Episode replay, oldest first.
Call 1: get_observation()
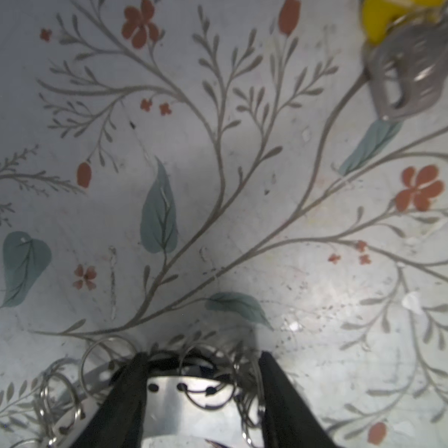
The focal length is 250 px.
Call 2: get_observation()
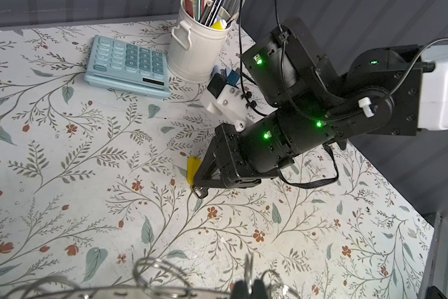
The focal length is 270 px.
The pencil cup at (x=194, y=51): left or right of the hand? left
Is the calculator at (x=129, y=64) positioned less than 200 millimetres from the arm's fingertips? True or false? false
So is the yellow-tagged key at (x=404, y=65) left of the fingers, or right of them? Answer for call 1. right
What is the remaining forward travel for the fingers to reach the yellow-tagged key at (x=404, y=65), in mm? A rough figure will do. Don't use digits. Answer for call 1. twenty-six millimetres
